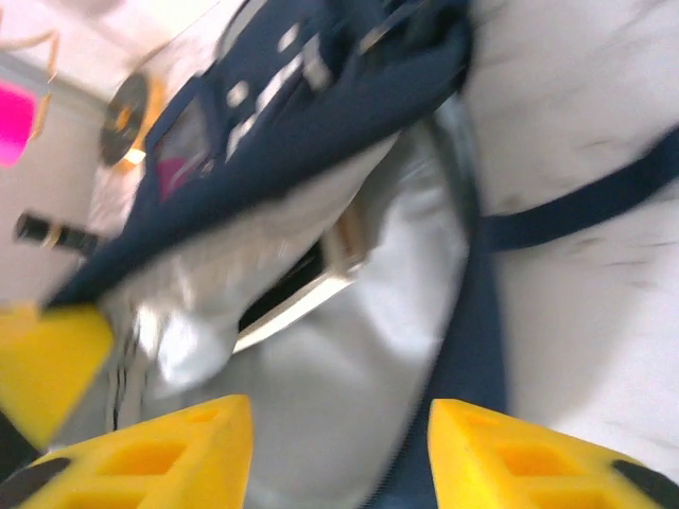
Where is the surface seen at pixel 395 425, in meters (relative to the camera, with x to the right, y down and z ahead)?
(0.035, 0.107, 0.264)

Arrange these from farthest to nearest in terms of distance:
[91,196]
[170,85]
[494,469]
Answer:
[91,196], [170,85], [494,469]

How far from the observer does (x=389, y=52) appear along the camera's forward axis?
220 mm

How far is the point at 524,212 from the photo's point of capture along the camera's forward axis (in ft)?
0.79

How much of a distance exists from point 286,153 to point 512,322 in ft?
0.52

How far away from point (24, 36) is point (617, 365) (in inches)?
32.51

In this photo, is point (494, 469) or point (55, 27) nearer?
point (494, 469)

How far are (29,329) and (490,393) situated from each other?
0.19m

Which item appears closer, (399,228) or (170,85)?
(399,228)

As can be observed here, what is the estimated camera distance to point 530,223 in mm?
239

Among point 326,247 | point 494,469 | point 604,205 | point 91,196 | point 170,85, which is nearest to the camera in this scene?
point 494,469

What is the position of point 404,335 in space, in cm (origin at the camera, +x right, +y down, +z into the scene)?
(4.3, 5.1, 27.4)

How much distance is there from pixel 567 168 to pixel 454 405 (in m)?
0.20

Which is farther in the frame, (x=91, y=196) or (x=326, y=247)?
(x=91, y=196)

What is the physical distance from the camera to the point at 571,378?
0.691 ft

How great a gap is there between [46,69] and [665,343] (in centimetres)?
88.4

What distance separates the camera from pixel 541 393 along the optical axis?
21.8 cm

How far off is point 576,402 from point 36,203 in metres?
0.78

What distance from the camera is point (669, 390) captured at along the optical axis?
0.19 metres

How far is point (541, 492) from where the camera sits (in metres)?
0.06

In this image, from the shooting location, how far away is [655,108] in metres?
0.21

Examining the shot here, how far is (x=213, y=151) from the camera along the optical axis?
35.9 centimetres

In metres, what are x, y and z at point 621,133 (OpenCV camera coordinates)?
(0.150, -0.067, 0.221)
